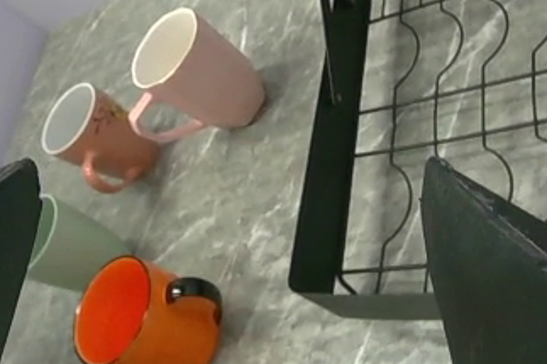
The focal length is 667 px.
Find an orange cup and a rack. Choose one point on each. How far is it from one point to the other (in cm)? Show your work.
Orange cup: pixel (144, 324), depth ≈ 48.2 cm
Rack: pixel (525, 31), depth ≈ 48.9 cm
Offset in the image plane ≈ 35.2 cm
Depth offset = 48.9 - 48.2 = 0.7 cm
Total distance = sqrt(offset in the image plane^2 + depth offset^2) = sqrt(35.2^2 + 0.7^2) = 35.2 cm
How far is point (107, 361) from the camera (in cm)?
50.7
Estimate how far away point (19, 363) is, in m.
0.709
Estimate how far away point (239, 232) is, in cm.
58.6
